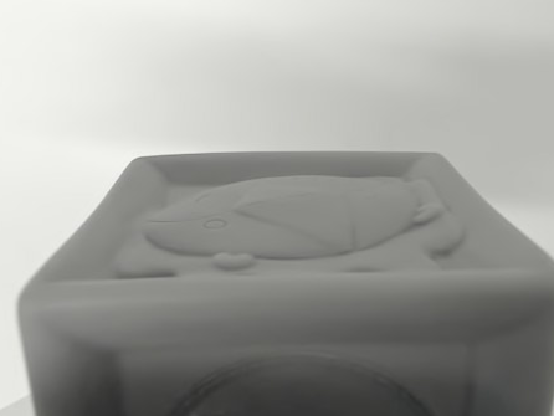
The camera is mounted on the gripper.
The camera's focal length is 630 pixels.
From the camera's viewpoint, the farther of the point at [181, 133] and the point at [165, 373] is the point at [181, 133].
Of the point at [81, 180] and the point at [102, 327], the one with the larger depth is the point at [81, 180].
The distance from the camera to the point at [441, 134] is two hundred thirty-nine millimetres.
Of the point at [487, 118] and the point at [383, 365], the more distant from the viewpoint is the point at [487, 118].
